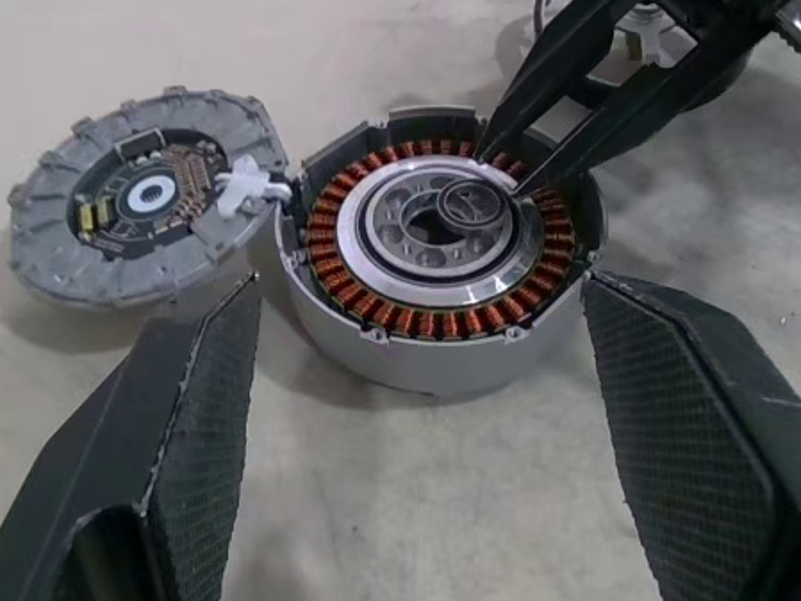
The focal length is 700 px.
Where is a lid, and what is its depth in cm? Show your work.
Pixel: (120, 227)
Opposite edges: (11, 255), (282, 147)
Apparent size = sqrt((282 - 11)^2 + (255 - 147)^2) = 292 px
Actual size: about 8.9 cm
Distance = focal length * actual size / apparent size = 700 * 8.9 / 292 = 21.3 cm
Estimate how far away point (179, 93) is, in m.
0.252
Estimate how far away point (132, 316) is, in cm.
21.8
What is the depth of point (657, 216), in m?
0.232
